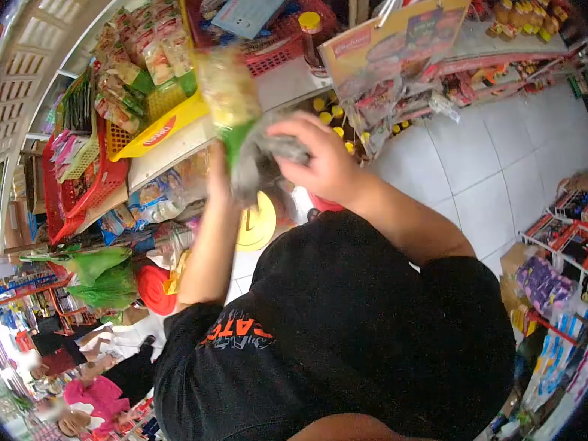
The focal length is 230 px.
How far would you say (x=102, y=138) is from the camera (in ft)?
1.202

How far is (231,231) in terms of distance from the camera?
343 millimetres

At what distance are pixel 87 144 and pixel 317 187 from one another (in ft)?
1.734

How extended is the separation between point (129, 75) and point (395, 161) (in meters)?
1.386

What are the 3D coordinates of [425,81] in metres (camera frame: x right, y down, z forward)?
(0.263, -0.266, 0.335)

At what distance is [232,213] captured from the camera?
329 millimetres

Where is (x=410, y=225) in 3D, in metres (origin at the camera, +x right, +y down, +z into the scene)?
(0.152, 0.008, 0.273)

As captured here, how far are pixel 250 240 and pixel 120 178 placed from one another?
2.269ft

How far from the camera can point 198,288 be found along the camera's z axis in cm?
34.1

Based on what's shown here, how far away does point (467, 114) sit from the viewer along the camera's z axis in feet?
3.563

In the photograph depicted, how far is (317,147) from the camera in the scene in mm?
221

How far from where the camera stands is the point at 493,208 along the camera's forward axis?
125.6 centimetres

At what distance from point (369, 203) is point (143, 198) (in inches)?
34.65

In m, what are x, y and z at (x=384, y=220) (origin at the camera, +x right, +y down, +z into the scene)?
(0.112, 0.000, 0.270)

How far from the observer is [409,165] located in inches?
50.00

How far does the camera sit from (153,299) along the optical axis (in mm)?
1203
